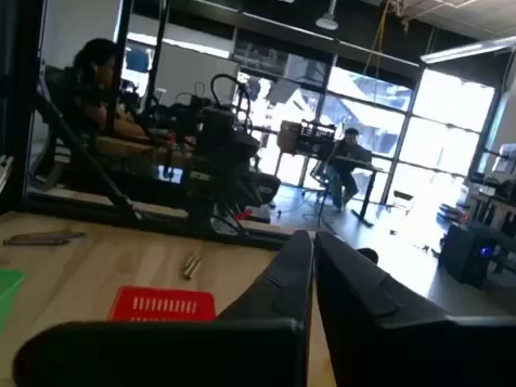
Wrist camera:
What lateral offset do the fingertips have to make up to be aligned with the red basket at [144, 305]?
Options: 7.1 inches left | 7.1 inches right
7.1 inches left

How much does the wrist need to advance for the fingertips to be even with the red basket?
Options: 15.3 inches | 9.9 inches
9.9 inches

